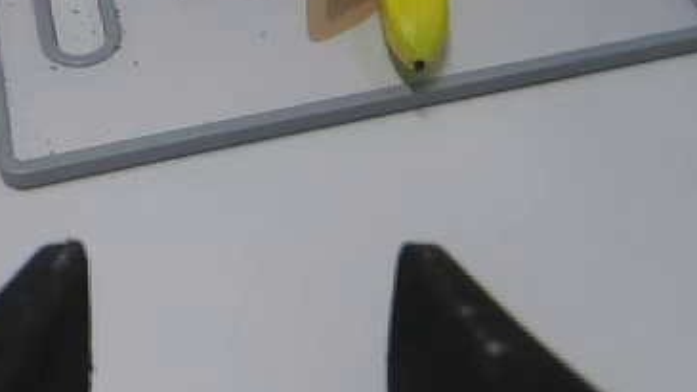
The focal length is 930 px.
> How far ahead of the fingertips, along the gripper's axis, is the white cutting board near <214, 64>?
31.5 centimeters
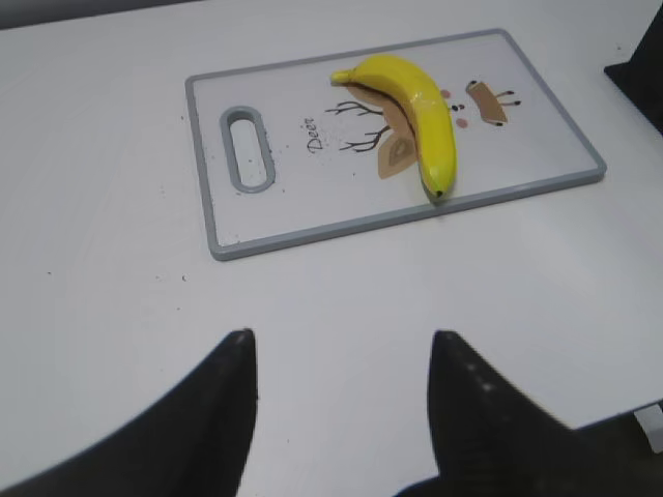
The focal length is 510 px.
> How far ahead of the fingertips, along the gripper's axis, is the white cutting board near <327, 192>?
32.2 centimeters
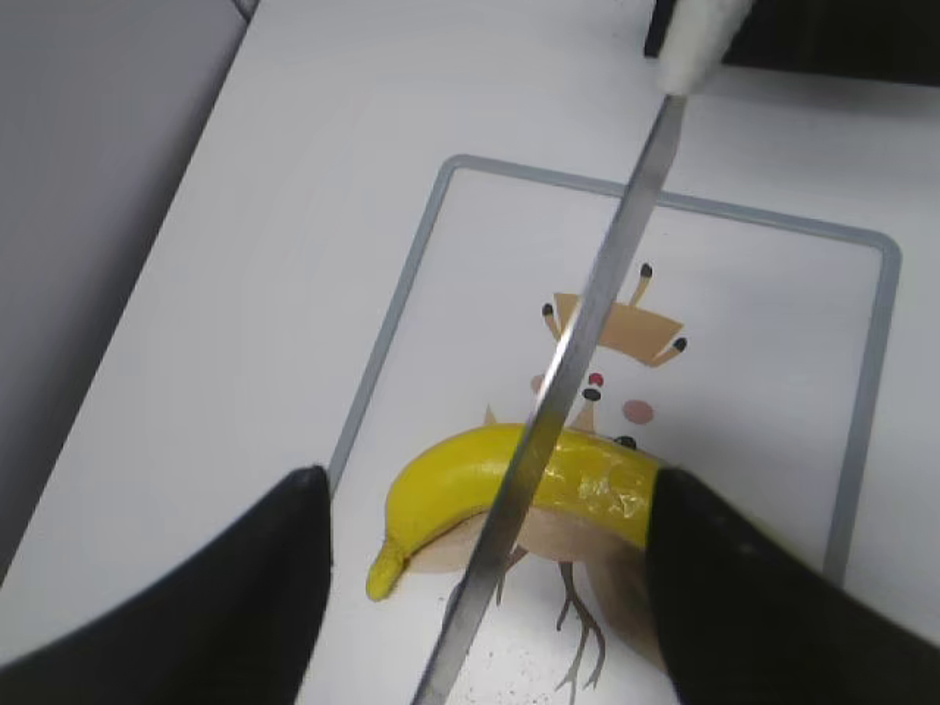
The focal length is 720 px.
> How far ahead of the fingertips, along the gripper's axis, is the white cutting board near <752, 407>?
17.0 centimeters
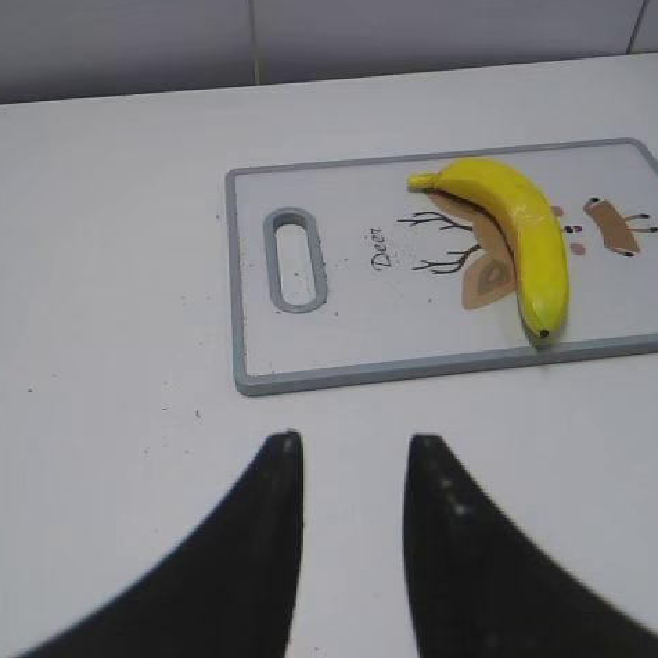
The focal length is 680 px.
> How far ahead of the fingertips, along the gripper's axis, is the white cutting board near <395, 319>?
31.4 centimeters
